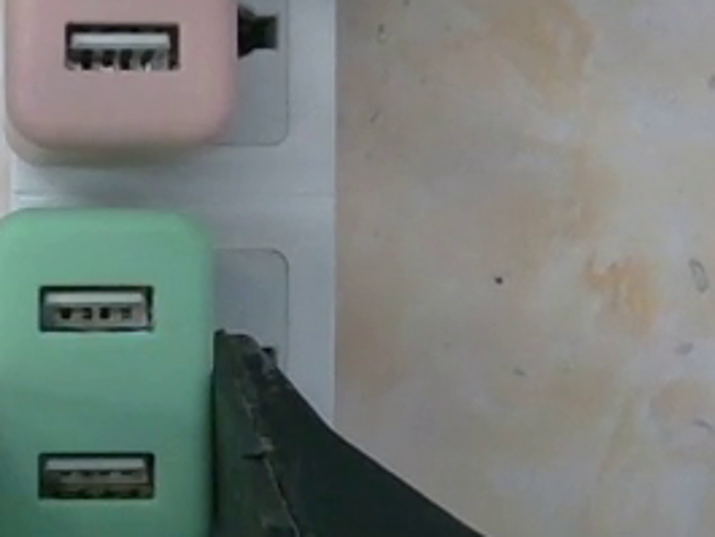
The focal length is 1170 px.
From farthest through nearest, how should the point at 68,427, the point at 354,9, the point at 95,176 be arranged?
the point at 354,9
the point at 95,176
the point at 68,427

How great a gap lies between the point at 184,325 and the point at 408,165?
0.09 metres

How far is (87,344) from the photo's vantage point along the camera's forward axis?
0.402ft

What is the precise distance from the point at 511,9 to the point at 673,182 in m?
0.04

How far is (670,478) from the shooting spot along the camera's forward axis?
223 mm

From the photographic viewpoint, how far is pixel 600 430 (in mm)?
220

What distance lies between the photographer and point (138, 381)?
0.12m

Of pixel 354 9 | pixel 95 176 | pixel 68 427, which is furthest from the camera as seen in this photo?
pixel 354 9

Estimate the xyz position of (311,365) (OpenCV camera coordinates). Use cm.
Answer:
(-0.7, 1.4, 17.5)

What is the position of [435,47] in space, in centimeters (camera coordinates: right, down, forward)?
(1.3, -3.9, 21.0)

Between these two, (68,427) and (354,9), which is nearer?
(68,427)

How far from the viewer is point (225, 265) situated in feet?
0.56

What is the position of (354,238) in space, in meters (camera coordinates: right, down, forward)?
(-0.001, -0.005, 0.209)

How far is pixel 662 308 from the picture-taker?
0.727 feet

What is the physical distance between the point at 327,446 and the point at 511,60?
4.84 inches

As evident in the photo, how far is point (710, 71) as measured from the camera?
222 mm

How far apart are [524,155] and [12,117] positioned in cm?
11.5

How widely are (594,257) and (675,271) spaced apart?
0.01 m

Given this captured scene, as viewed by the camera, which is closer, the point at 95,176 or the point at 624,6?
the point at 95,176

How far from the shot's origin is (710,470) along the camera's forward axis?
22.5cm

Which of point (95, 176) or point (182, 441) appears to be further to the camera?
point (95, 176)

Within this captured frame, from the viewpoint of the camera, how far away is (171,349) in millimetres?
125

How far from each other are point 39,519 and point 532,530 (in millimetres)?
117
